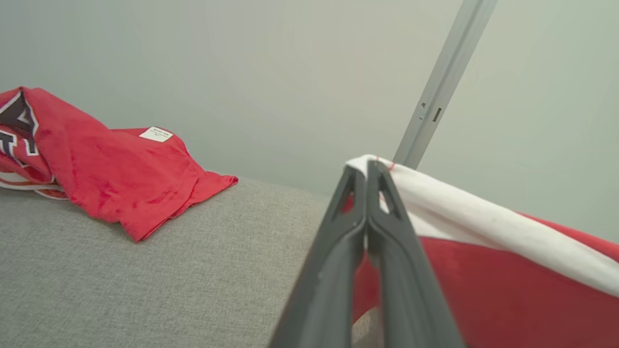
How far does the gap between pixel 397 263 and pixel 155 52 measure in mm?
716

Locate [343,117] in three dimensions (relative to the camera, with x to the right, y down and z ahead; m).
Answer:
(0.078, -0.128, 0.730)

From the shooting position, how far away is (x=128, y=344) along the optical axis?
230mm

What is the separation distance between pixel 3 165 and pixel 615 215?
4.441 ft

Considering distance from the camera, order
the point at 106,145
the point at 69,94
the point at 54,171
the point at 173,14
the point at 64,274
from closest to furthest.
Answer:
the point at 64,274 < the point at 54,171 < the point at 106,145 < the point at 173,14 < the point at 69,94

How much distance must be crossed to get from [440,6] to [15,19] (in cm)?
80.3

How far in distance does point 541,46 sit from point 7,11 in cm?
107.8

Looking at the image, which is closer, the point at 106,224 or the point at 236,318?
the point at 236,318

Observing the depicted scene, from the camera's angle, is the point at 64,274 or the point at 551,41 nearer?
the point at 64,274

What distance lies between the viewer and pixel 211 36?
2.125 ft

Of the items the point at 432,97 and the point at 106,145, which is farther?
the point at 432,97

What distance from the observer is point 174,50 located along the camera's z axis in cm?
65.9

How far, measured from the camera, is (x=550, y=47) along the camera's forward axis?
2.199 feet

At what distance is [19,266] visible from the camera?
0.258 metres

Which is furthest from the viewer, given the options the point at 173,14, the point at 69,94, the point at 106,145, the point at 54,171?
the point at 69,94

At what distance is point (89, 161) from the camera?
334 millimetres

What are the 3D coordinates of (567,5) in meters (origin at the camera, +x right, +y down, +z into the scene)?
(0.572, -0.375, 0.629)

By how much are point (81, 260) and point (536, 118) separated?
90.6 cm

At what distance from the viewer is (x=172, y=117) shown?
720mm

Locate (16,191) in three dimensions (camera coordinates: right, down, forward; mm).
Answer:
(-261, 15, 323)

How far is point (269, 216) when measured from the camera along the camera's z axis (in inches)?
15.49

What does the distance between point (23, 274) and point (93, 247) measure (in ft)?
0.151

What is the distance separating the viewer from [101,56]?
2.167 feet
